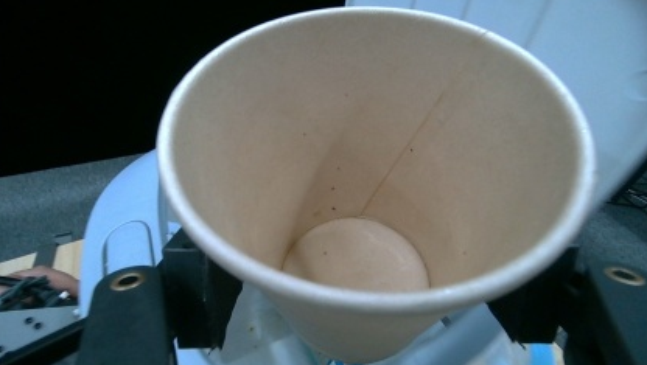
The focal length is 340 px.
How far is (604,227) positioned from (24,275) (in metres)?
1.83

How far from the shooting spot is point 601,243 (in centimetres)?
135.1

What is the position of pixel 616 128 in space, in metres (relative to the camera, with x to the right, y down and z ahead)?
(0.086, -0.016, 0.098)

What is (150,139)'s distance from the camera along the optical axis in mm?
1346

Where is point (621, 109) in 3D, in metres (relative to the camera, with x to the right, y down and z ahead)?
(0.086, -0.021, 0.096)

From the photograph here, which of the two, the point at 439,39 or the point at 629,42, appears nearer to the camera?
the point at 439,39

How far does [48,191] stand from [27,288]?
1.30 metres

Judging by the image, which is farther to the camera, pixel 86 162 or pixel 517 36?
pixel 86 162

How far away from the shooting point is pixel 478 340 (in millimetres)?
134

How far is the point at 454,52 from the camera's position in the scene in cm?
7.1

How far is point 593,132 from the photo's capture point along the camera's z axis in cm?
10.4

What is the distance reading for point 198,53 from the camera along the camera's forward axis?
1.18 m

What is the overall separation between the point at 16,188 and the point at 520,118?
66.97 inches

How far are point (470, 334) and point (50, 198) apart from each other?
154.5 centimetres

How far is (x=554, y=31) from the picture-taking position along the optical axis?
109mm

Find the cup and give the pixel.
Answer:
[367, 182]

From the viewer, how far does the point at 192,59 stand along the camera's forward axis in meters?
1.18

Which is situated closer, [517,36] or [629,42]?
[629,42]
